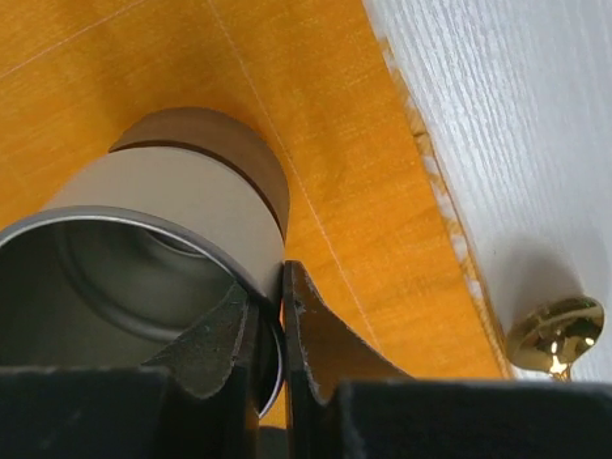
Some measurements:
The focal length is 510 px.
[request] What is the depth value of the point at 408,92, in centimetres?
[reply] ~18.4 centimetres
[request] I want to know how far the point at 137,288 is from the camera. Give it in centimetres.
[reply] ~17.1 centimetres
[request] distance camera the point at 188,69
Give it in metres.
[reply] ~0.178 metres
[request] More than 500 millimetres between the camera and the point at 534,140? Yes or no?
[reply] no
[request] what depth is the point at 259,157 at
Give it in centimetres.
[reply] ~17.2 centimetres
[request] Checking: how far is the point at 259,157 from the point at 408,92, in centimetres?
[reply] ~6.0 centimetres
